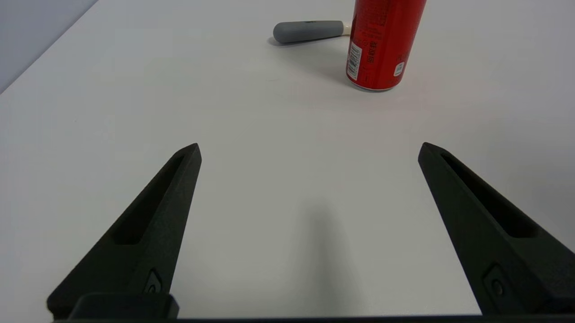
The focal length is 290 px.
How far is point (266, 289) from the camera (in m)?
0.161
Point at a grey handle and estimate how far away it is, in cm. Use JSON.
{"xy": [292, 32], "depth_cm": 33.0}
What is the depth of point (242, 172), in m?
0.217
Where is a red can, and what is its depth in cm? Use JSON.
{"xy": [386, 18], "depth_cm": 23.0}
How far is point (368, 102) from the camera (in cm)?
27.4
